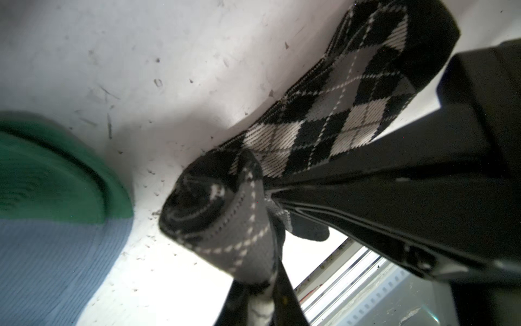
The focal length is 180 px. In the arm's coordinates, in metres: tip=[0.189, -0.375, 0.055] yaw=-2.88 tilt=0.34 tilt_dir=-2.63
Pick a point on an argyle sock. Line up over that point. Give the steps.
Argyle sock: at (338, 113)
Going straight down, the gripper lands at: (237, 212)
Offset right in the image ≈ 0.064 m
Offset up in the image ≈ 0.064 m
Image right, in the arm's axes = (cos(yaw), sin(yaw)) = (cos(-2.88), sin(-2.88)) = (-0.966, -0.259)
Image up, in the arm's axes = (-sin(yaw), cos(yaw)) = (0.259, -0.966)
Move = offset right × image right + offset up × image up = 0.064 × (-0.966, -0.259) + 0.064 × (0.259, -0.966) = (-0.045, -0.078) m
Goal = tip + move = (0.189, -0.375) + (-0.045, -0.078) = (0.144, -0.453) m
Distance to move = √((-0.045)² + (-0.078)²) = 0.090 m
Lined up to begin with (within 0.02 m)? 0.090 ≥ 0.02, so no
